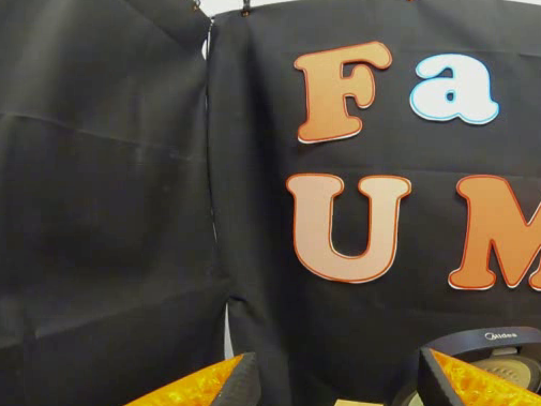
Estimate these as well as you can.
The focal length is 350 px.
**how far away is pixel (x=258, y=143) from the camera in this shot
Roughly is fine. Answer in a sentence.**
Seen from the camera, pixel (x=258, y=143) lies at a depth of 100 centimetres.

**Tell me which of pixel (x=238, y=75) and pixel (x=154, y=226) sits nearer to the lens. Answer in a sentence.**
Of pixel (x=238, y=75) and pixel (x=154, y=226), the camera is closer to pixel (x=154, y=226).

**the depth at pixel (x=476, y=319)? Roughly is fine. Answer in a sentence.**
The camera depth at pixel (x=476, y=319) is 68 centimetres.

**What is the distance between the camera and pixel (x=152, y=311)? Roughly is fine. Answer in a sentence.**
The estimated depth of pixel (x=152, y=311) from the camera is 69 centimetres.

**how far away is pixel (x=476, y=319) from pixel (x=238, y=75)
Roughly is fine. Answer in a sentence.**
The Euclidean distance from pixel (x=238, y=75) to pixel (x=476, y=319) measures 105 centimetres.

